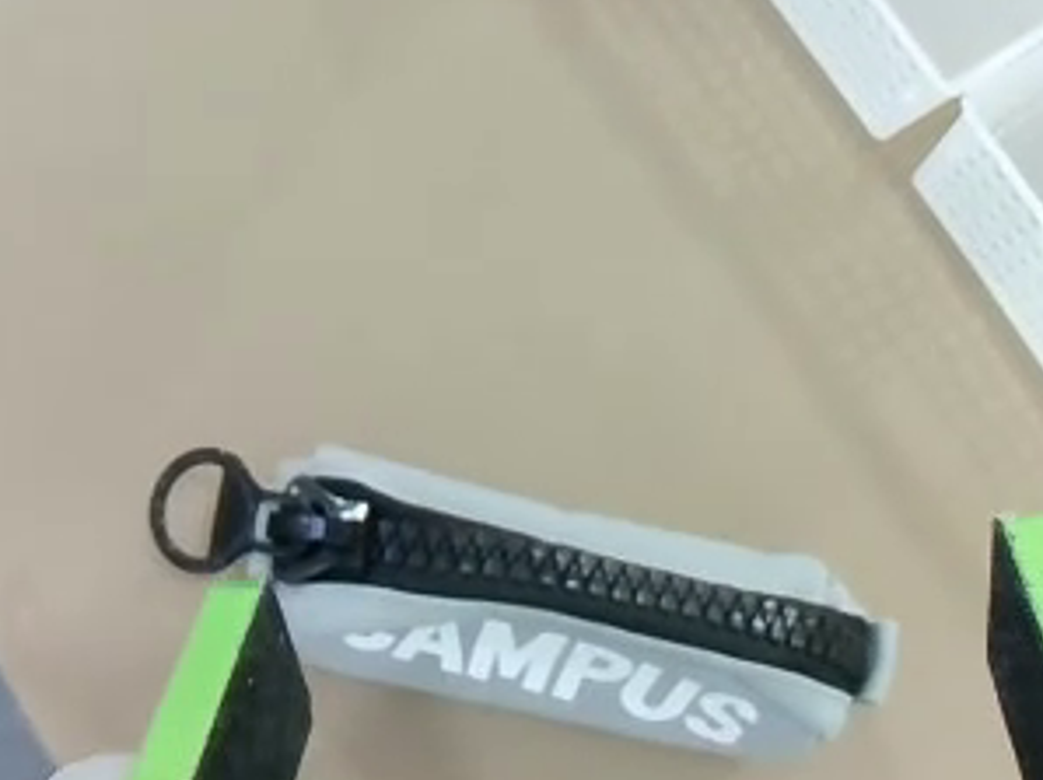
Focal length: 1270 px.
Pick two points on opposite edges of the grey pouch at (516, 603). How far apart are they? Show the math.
Physical span ≈ 7.5 cm
Endpoints: (494, 704), (539, 506)
Span in pixels = sqrt((539 - 494)^2 + (704 - 506)^2) = 203 px
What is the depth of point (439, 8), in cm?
55.0
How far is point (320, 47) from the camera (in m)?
0.533
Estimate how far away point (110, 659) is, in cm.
42.8
